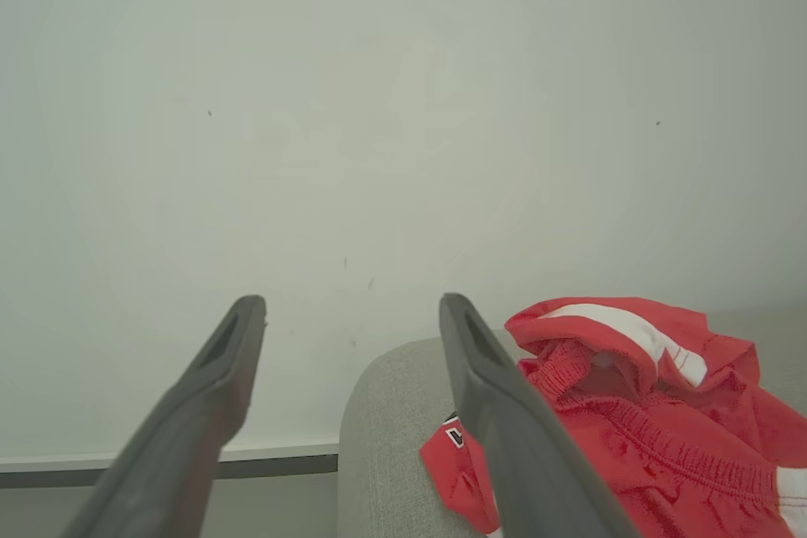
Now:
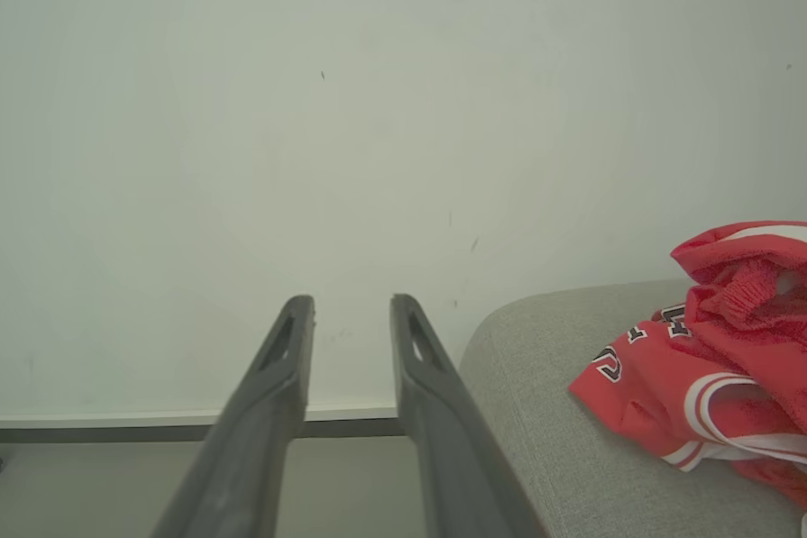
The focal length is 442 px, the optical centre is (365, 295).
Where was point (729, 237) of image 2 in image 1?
[550, 314]
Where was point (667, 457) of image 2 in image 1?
[490, 535]
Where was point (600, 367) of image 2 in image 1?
[449, 430]
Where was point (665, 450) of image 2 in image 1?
[486, 528]
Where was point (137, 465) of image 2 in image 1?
[16, 514]
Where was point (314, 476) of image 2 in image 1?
[208, 522]
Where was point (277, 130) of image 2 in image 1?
[158, 165]
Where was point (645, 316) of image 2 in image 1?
hidden
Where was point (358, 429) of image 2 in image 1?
[258, 469]
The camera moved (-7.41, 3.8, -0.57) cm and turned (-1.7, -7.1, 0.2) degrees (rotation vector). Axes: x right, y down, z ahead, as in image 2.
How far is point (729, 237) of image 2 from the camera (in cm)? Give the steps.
In image 1: (550, 314)
Lens distortion: too large to triangulate
Depth by eye ~ 26.4 cm
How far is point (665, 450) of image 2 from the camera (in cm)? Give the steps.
In image 1: (486, 528)
Lens distortion: small
Without the rotation = (486, 528) rotated by (1.7, 7.1, -0.2) degrees = (546, 520)
Disparity in x = 546 - 665 = -119 px
Pixels from centre = 546 - 365 = 181 px
Depth = (focal length * move right - pixels from centre * move ahead) / disparity = (442 * (-7.41) - 181 * (-0.57)) / (-119) = (-3275.22 - (-103.17)) / (-119) = -3172.05 / (-119) = 26.7 cm
